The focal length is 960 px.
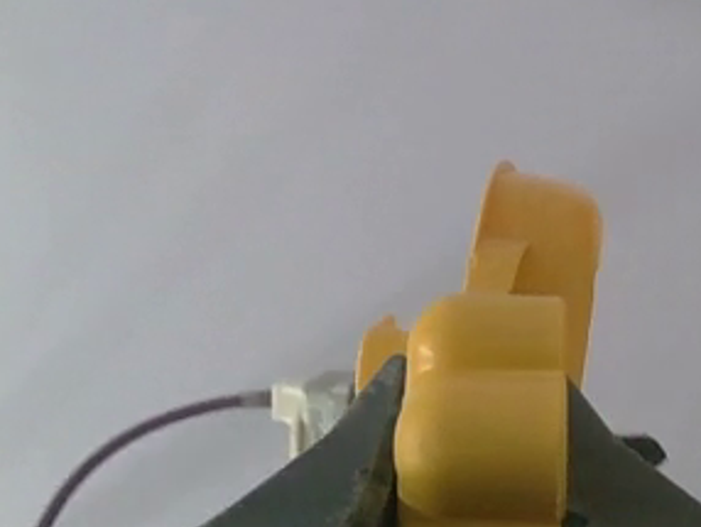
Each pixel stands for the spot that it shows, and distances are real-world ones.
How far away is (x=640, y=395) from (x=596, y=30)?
361 mm

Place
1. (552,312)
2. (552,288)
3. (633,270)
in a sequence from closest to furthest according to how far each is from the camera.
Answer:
(552,312)
(552,288)
(633,270)

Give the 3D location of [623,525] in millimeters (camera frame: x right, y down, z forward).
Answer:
(23, 23, 79)

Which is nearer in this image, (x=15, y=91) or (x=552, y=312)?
(x=552, y=312)

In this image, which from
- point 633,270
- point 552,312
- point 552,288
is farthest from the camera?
point 633,270

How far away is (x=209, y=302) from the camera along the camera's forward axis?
932 millimetres

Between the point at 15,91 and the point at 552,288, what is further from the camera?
the point at 15,91

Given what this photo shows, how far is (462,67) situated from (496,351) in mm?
856

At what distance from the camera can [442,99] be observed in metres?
0.927

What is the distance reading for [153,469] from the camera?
0.927m

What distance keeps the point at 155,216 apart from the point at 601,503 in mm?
885

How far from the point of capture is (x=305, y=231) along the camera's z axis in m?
0.929

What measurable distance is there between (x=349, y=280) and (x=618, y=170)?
0.927ft

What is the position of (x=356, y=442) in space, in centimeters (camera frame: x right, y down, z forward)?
(0.1, 1.9, 10.4)

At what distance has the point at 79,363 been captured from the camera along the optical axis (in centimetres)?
94.0

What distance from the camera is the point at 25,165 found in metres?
0.960

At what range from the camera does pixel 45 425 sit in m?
0.938

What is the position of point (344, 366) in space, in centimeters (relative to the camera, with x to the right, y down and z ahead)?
(-0.4, 9.7, 91.5)

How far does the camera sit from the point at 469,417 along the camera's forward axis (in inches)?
3.69

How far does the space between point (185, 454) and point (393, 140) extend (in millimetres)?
356

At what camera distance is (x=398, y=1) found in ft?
3.075

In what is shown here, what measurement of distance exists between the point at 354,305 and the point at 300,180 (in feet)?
0.430

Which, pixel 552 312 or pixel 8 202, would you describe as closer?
pixel 552 312
